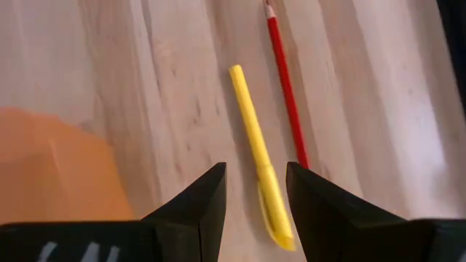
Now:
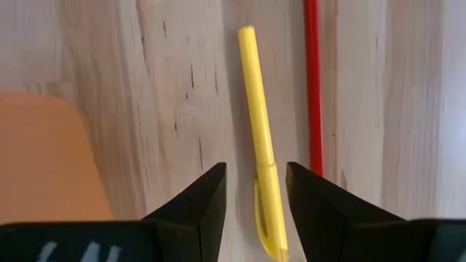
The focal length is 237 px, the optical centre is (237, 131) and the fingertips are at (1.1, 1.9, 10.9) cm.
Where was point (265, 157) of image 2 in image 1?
[263, 159]
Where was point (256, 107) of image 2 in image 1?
[250, 120]
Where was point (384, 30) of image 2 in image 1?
[331, 56]
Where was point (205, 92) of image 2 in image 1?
[209, 117]
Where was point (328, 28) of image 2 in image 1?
[292, 60]
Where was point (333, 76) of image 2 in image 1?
[303, 93]
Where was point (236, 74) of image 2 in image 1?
[231, 101]
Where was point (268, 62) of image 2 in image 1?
[254, 89]
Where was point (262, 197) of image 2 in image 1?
[264, 193]
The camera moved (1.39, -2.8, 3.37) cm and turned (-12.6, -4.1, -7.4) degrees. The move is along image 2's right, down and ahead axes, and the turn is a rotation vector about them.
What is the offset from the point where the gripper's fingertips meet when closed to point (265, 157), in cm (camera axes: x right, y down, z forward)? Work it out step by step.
In image 1: (263, 159)
Lens distortion: small
Without the rotation = (263, 159) rotated by (12.6, 4.1, 7.4) degrees = (280, 111)
Parallax in y = 111 − 157 = -46 px
Pixels from centre = 111 − 131 = -20 px
Depth = (focal length × move down − pixels from centre × move ahead) ÷ parallax = (237 × (-2.8) − (-20) × 3.37) ÷ (-46) = (-663.6 − (-67.4)) ÷ (-46) = -596.2 ÷ (-46) = 13.0 cm
Right of the camera = (x − centre x) × depth ÷ focal length = (265 − 237) × 13.0 ÷ 237 = 1.5 cm
Down from the camera = (y − centre y) × depth ÷ focal length = (157 − 131) × 13.0 ÷ 237 = 1.4 cm
Offset = (right, down, depth) − fingertips = (1.5, 1.4, 13.0) − (1.1, 1.9, 10.9) = (0.4, -0.5, 2.1) cm
Between the fingers? no
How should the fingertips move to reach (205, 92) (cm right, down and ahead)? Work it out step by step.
In image 1: (209, 117)
Lens distortion: small
Without the rotation = (209, 117) rotated by (12.6, 4.1, 7.4) degrees = (231, 61)
Parallax in y = 61 − 92 = -31 px
Pixels from centre = 61 − 131 = -70 px
Depth = (focal length × move down − pixels from centre × move ahead) ÷ parallax = (237 × (-2.8) − (-70) × 3.37) ÷ (-31) = (-663.6 − (-235.9)) ÷ (-31) = -427.7 ÷ (-31) = 13.8 cm
Right of the camera = (x − centre x) × depth ÷ focal length = (205 − 237) × 13.8 ÷ 237 = -1.9 cm
Down from the camera = (y − centre y) × depth ÷ focal length = (92 − 131) × 13.8 ÷ 237 = -2.3 cm
Offset = (right, down, depth) − fingertips = (-1.9, -2.3, 13.8) − (1.1, 1.9, 10.9) = (-3.0, -4.2, 2.9) cm
Between the fingers? no
